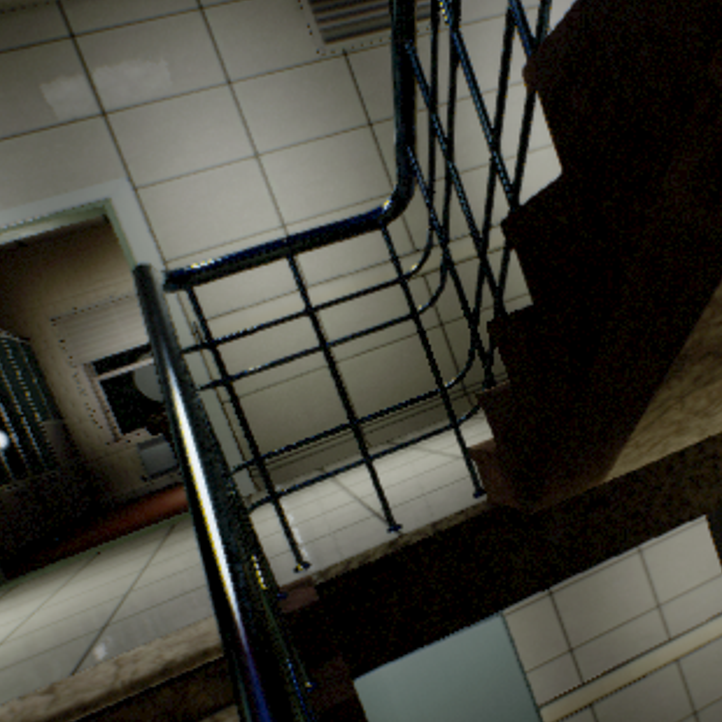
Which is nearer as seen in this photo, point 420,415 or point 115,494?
point 420,415

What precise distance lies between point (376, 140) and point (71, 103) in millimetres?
1927

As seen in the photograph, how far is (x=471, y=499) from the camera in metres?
2.41

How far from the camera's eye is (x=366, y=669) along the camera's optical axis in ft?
6.84

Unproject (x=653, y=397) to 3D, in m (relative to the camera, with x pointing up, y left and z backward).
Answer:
(-0.08, -0.65, -1.57)

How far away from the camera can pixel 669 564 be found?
5543 millimetres

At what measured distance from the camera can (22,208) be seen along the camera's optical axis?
5.11 metres

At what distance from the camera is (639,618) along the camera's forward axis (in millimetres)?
5475

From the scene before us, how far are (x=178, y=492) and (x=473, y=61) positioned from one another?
503cm

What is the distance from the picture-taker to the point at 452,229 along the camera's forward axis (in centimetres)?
550

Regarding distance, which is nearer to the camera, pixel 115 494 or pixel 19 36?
pixel 19 36

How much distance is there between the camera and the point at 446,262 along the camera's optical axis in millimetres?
2220

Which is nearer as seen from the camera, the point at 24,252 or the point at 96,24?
the point at 96,24

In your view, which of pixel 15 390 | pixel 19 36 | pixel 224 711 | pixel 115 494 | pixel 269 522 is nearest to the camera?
pixel 224 711

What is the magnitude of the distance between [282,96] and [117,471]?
19.9 feet

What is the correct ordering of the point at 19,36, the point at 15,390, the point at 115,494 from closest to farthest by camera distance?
the point at 19,36 < the point at 15,390 < the point at 115,494

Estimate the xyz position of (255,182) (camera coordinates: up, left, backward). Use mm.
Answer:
(1156, 656, -5335)

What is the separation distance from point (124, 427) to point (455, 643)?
6251 mm

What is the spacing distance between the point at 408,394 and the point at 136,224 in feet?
6.85

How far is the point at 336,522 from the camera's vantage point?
9.55 ft

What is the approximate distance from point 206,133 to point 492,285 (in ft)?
12.6

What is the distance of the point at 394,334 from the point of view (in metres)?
5.39

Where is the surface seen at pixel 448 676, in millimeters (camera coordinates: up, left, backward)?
(-2268, -639, -5069)
